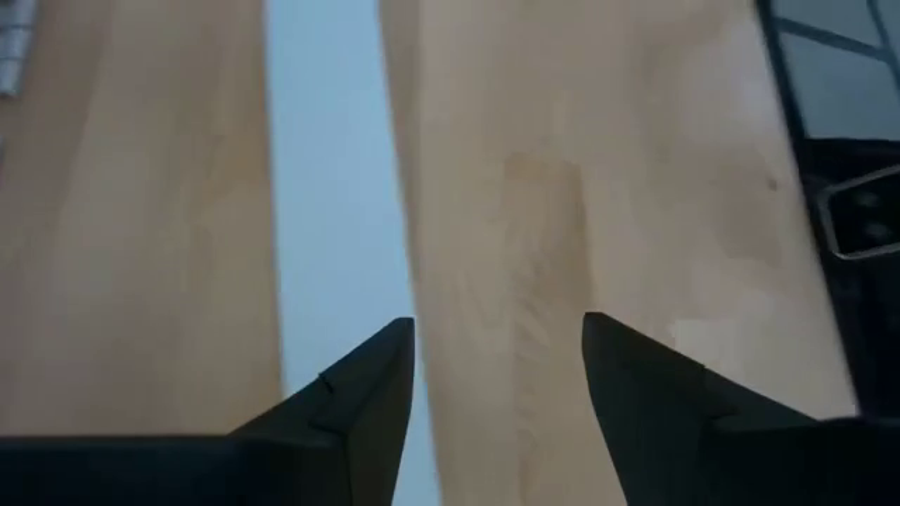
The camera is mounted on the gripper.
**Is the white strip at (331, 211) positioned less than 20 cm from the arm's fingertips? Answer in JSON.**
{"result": true}

